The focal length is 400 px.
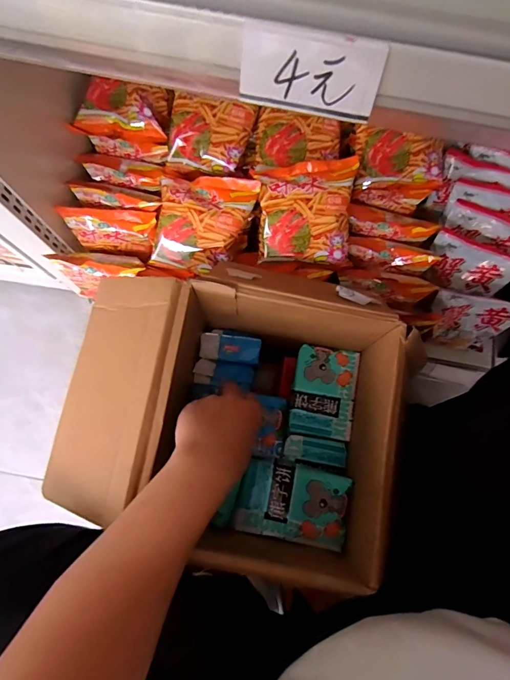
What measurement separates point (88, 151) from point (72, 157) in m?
0.031

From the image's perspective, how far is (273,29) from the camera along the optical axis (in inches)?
8.07

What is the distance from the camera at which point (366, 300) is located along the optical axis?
462 millimetres

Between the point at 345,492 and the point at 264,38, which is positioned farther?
the point at 345,492

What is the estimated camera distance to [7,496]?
0.736 meters

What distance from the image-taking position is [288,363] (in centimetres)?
61.9

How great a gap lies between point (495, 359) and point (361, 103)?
1.933 ft

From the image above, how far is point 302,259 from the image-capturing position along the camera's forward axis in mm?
546

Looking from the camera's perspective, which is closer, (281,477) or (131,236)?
(281,477)

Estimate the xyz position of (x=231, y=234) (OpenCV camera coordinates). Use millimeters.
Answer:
(-31, -141, 529)

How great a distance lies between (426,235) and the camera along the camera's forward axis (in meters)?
0.576

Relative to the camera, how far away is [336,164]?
0.528 metres

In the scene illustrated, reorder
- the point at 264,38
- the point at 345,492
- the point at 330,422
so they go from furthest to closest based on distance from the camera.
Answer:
the point at 330,422 > the point at 345,492 > the point at 264,38

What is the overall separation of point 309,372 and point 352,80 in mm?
400

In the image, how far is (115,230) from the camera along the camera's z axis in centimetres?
57.9

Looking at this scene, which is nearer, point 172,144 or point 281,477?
point 281,477

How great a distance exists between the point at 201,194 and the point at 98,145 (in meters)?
0.214

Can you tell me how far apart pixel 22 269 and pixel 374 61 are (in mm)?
689

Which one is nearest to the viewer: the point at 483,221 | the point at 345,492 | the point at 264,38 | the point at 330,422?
the point at 264,38

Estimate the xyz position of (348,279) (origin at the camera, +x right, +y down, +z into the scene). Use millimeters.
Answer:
(134, -86, 565)

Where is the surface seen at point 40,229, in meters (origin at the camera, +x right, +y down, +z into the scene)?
(-0.298, -0.154, 0.548)

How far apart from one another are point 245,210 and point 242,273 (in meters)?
0.111

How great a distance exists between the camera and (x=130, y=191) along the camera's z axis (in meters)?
0.588
